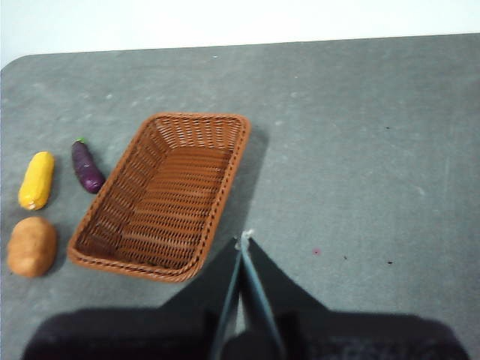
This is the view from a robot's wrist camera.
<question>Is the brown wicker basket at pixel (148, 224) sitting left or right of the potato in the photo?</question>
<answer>right</answer>
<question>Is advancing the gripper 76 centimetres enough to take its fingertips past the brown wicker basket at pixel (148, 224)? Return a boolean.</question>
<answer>True</answer>
